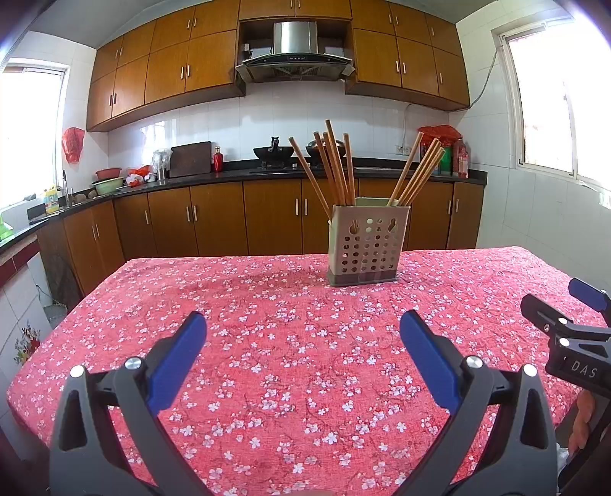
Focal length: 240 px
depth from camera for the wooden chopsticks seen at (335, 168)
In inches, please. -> 12 inches
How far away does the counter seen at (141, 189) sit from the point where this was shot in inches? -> 55 inches
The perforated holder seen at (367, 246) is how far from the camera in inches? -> 15 inches
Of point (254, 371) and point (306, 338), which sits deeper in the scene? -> Point (306, 338)
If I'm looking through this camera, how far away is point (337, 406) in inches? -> 7 inches
